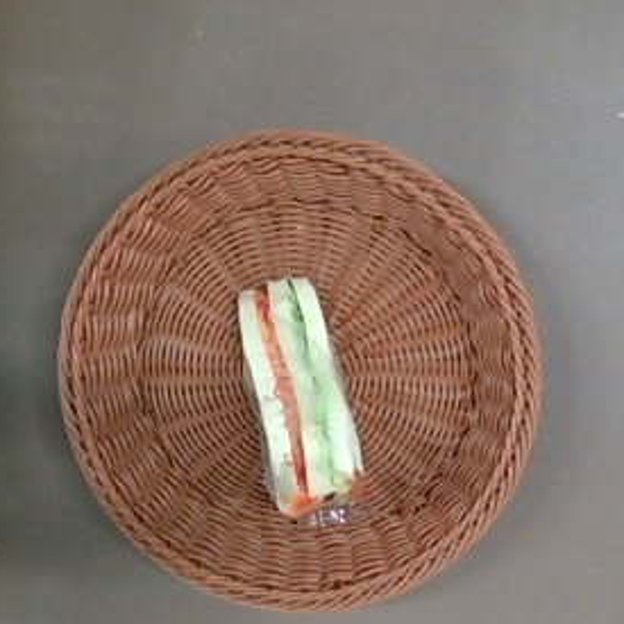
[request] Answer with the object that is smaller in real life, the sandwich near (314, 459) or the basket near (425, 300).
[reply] The sandwich
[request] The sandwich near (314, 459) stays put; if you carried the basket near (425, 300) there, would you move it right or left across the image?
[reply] Left
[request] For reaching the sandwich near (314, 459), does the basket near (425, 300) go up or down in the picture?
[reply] Down
